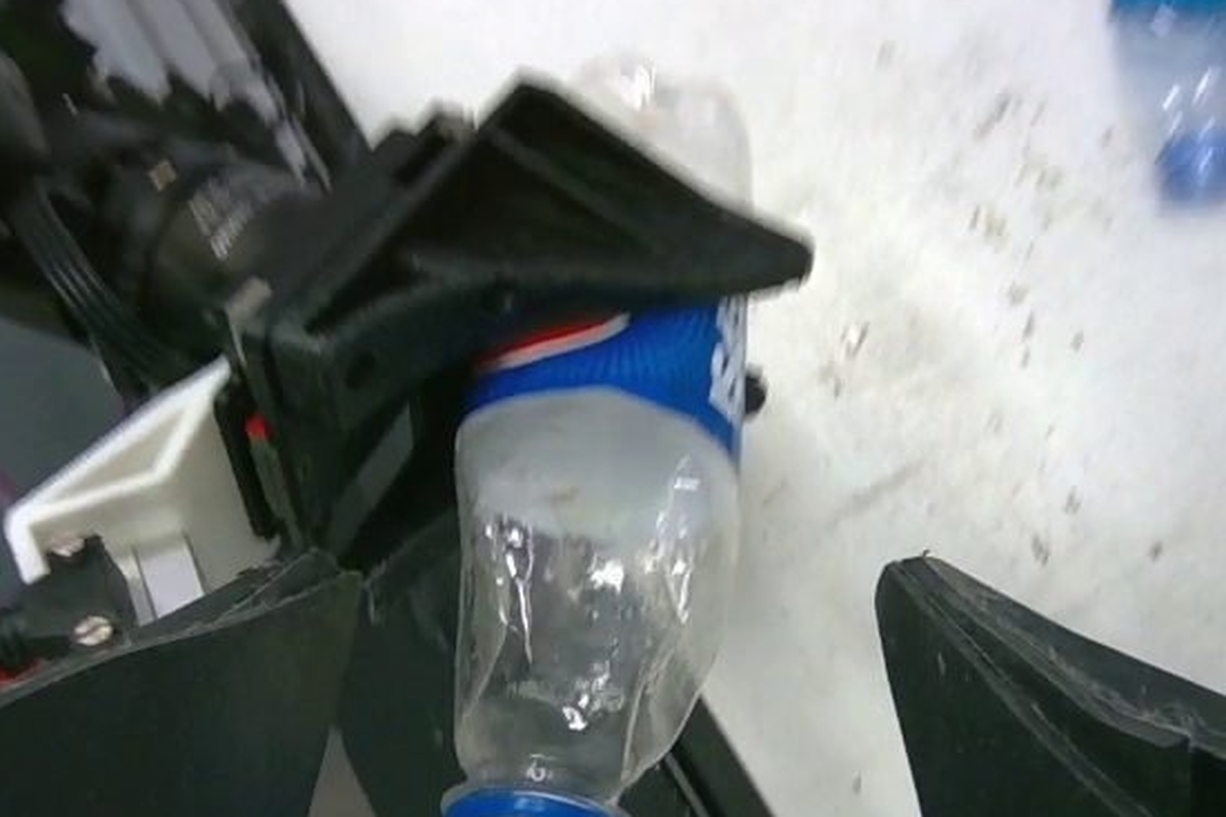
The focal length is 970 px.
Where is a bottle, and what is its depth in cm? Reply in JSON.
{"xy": [595, 439], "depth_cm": 18.8}
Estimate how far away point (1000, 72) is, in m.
0.448
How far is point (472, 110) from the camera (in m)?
0.518
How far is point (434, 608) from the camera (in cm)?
46.9
